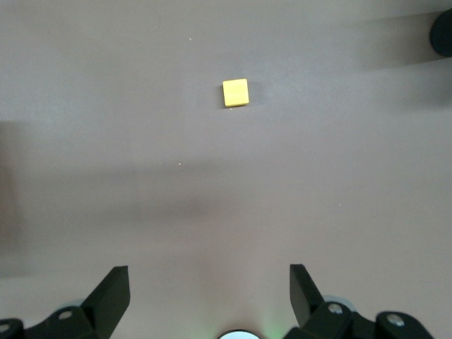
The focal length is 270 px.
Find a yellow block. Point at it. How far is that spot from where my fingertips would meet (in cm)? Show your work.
Where the fingertips would meet: at (209, 270), depth ≈ 16.4 cm
Yellow block: at (234, 88), depth ≈ 56.1 cm
Ahead = object depth − fingertip depth = 56.1 − 16.4 = 39.7 cm
Right of the fingertips ≈ 2.5 cm
Down from the fingertips ≈ -22.8 cm
Straight-line distance = √(ahead² + right² + down²) = √(39.7² + 2.5² + (-22.8)²) = 45.8 cm
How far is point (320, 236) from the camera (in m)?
0.66
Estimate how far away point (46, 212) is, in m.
0.66
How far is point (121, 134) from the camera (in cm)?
62.6
